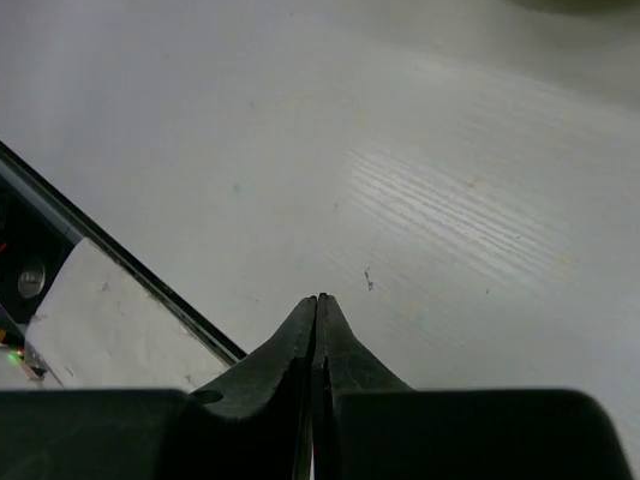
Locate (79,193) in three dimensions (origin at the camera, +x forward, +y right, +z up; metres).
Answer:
(0.362, -0.181, 0.035)

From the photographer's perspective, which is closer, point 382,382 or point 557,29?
point 382,382

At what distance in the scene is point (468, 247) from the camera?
0.217 meters

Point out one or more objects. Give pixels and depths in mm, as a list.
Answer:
- table (489, 160): 223 mm

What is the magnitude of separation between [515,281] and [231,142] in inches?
7.48

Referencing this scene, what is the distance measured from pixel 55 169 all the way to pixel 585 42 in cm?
37.5

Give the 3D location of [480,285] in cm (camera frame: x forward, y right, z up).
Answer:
(21.0, 7.2, -2.0)

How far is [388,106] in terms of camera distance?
0.255 meters

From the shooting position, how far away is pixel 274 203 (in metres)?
0.275

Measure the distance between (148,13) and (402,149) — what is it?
25.7 cm

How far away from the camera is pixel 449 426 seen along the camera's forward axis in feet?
0.104

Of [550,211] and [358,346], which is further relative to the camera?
[550,211]

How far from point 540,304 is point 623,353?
1.38 inches

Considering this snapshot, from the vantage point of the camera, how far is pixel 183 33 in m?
0.351

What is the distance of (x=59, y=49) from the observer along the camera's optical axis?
0.426 metres

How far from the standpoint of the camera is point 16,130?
42.6 centimetres

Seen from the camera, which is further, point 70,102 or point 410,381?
point 70,102

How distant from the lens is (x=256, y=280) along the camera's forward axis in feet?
0.878
